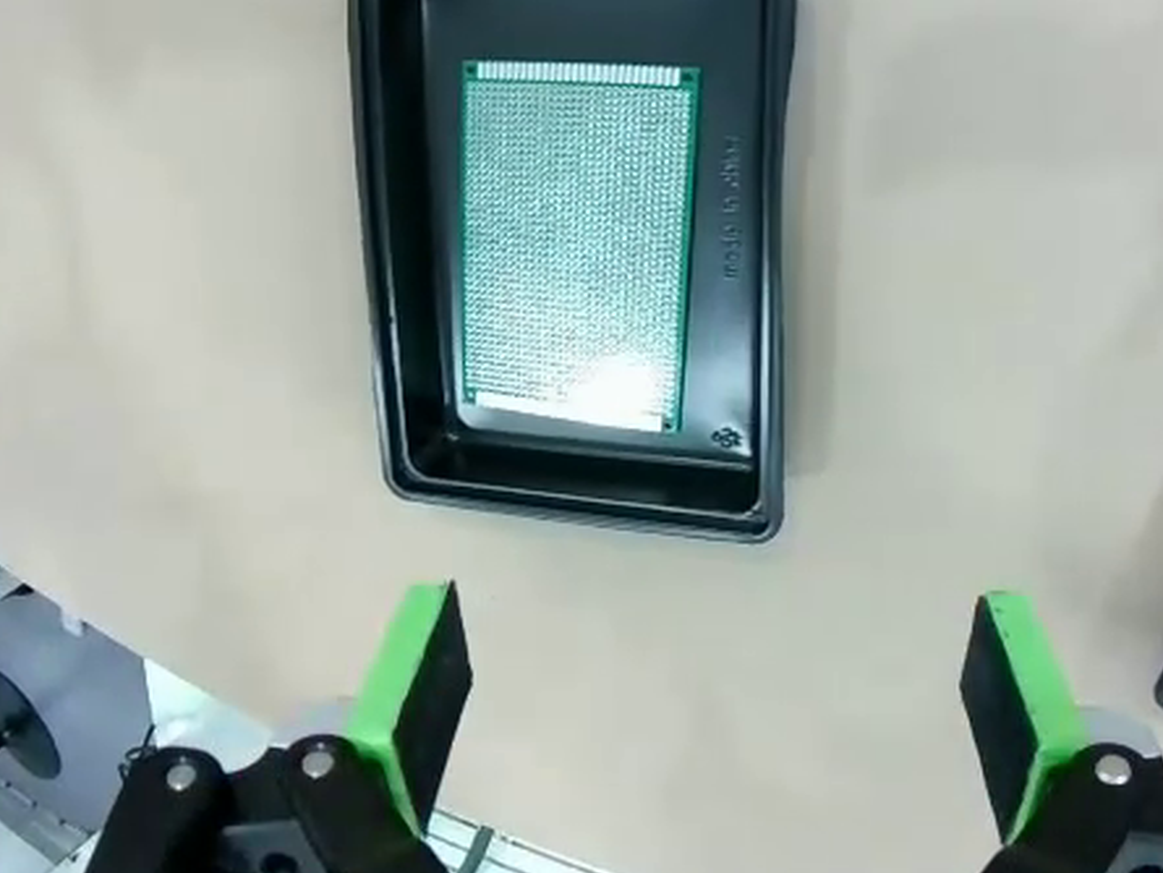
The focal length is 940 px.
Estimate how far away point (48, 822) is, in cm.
210.0
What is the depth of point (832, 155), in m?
0.278
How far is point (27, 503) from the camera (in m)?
0.408
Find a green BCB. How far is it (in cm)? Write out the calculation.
Position in the image: (578, 247)
Endpoints: (565, 411), (581, 64)
Span in pixels = √((581 - 565)² + (411 - 64)²) = 347 px
True span ≈ 11.7 cm
Distance = focal length · true span / span in pixels = 940 · 11.7 / 347 = 31.7 cm
